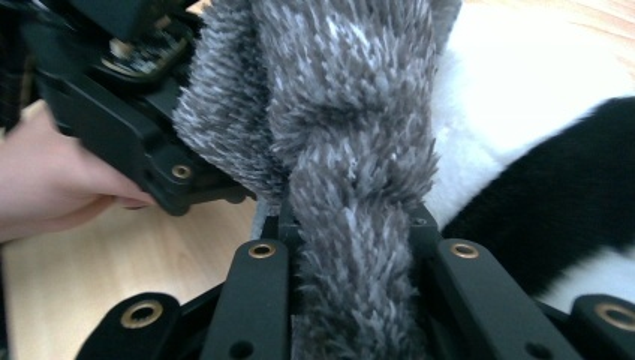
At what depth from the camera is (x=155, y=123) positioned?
0.380 feet

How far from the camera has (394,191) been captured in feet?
0.243

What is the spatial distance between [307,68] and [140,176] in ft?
0.266

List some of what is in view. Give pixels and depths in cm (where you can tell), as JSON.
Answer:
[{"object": "grey fabric", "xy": [352, 150], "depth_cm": 7.3}, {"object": "panda", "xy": [524, 113]}]

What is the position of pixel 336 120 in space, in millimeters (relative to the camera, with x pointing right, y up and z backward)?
(4, 13, -74)

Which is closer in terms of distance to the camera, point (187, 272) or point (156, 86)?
point (156, 86)

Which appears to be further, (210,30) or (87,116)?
(87,116)

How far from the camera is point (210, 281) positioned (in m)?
0.208

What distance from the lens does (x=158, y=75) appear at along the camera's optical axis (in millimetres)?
126

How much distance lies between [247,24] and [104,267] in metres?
0.227

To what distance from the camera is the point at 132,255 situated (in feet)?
0.753

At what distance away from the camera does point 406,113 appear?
0.236 feet

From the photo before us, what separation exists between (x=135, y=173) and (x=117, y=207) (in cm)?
16.2

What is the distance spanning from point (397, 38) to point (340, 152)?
0.027m

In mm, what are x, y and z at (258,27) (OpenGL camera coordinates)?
(-14, 36, -76)

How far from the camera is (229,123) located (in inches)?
3.40

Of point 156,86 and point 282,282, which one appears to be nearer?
point 282,282

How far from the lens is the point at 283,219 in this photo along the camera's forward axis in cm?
8.2
